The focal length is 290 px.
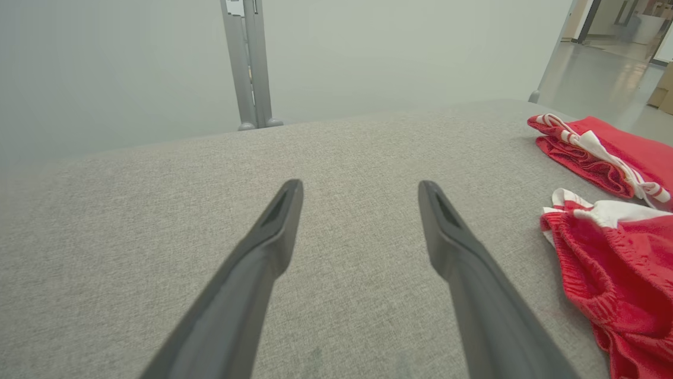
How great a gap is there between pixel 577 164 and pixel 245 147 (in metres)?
0.40

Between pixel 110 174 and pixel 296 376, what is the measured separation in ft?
0.89

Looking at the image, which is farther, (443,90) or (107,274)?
(443,90)

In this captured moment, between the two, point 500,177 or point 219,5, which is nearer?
point 500,177

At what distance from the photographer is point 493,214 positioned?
25.5cm

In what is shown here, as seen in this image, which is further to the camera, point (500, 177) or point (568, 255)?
point (500, 177)

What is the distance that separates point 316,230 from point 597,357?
0.20 m

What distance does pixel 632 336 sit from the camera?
0.513 feet

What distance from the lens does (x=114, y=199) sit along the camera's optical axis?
0.26 meters

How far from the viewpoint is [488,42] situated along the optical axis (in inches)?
31.87

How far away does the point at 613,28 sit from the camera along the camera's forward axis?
11.092 ft

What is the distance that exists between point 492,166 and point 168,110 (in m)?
0.61

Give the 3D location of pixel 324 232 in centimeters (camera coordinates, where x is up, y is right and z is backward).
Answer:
(-3.4, -0.8, -23.3)

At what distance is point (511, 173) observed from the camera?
12.22 inches

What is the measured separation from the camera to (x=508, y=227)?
24.5 centimetres

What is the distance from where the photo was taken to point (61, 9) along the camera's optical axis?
450mm

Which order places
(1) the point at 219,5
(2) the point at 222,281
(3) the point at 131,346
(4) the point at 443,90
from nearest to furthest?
1. (2) the point at 222,281
2. (3) the point at 131,346
3. (1) the point at 219,5
4. (4) the point at 443,90

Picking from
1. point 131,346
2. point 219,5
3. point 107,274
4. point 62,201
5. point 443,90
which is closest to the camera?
point 131,346

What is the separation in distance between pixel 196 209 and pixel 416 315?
0.627 ft

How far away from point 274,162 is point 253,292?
254 mm

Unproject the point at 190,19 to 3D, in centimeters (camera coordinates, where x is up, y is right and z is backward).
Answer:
(31.4, -27.0, -52.6)

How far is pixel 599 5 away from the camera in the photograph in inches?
125.03

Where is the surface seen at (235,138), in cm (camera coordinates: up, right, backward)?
(6.6, -12.8, -37.8)
